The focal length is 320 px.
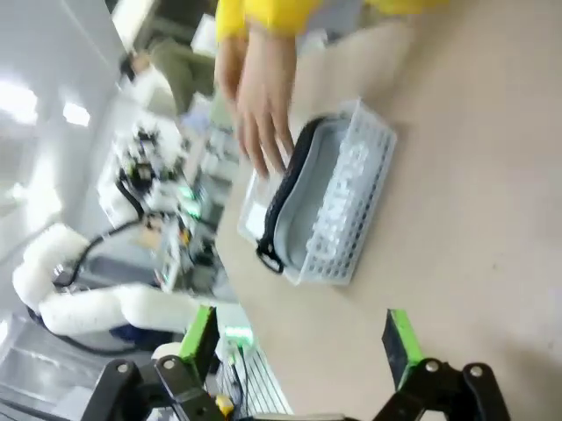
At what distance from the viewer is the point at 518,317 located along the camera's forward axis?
177 mm

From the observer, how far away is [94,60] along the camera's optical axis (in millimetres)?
3255

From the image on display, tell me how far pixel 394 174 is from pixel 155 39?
559.1cm

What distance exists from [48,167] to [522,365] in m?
4.181

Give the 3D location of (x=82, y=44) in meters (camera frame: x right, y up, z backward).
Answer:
(-2.222, 1.926, -2.660)

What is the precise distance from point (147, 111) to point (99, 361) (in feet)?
12.933

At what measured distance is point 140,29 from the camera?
433.2 cm

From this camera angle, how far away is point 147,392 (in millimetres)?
85

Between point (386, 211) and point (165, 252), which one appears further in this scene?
point (165, 252)

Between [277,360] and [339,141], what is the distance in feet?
1.122

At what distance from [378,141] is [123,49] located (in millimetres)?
5434

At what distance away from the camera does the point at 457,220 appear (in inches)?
10.12

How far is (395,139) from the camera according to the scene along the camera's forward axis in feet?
1.179

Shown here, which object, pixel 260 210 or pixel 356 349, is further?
pixel 260 210

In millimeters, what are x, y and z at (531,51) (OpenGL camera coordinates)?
(235, 156, -200)

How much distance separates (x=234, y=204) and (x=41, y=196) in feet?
11.388

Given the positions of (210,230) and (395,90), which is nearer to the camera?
(395,90)

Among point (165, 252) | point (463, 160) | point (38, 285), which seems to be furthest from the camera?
point (165, 252)

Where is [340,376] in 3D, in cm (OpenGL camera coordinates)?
(6.8, -18.6, -33.3)

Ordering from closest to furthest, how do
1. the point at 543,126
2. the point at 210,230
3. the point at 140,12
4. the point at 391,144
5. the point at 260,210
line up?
1. the point at 543,126
2. the point at 391,144
3. the point at 260,210
4. the point at 210,230
5. the point at 140,12

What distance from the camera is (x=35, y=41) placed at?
173.1 centimetres

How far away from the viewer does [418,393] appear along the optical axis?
0.083 m

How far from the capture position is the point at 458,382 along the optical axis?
84 millimetres
